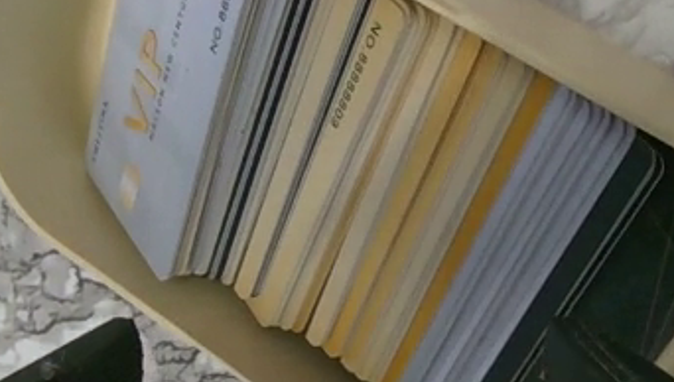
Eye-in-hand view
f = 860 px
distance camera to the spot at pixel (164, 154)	0.197 metres
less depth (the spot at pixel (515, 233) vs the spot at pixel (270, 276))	the spot at pixel (515, 233)
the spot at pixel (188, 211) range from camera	0.194 metres
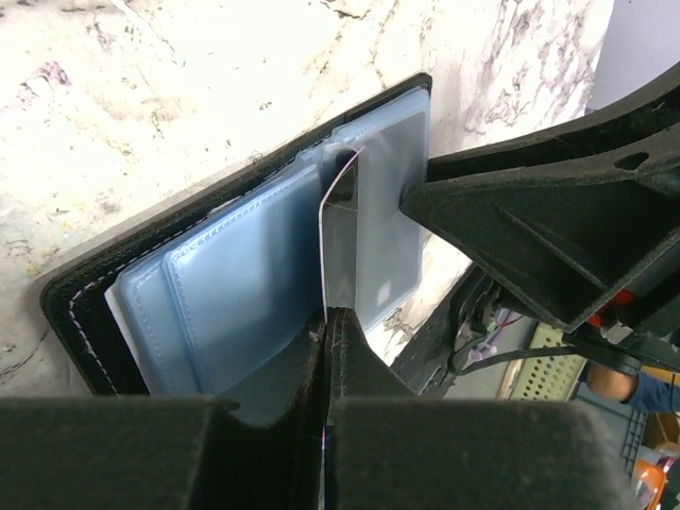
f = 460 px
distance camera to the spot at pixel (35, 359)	0.094 metres
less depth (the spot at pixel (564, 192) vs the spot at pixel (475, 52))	the spot at pixel (564, 192)
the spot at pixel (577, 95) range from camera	0.461 metres
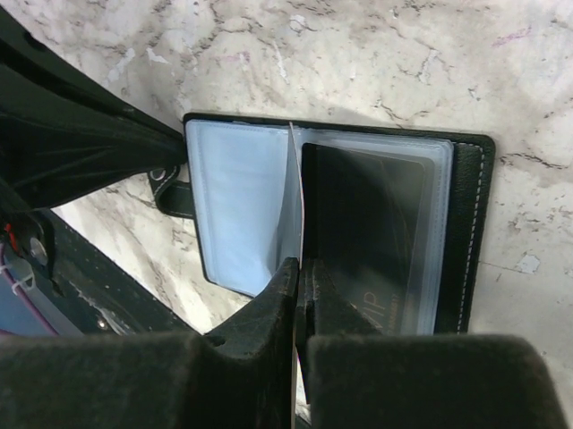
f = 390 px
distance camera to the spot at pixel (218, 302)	0.258 metres
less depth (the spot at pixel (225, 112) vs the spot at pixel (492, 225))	the spot at pixel (492, 225)
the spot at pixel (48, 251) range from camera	0.393 metres
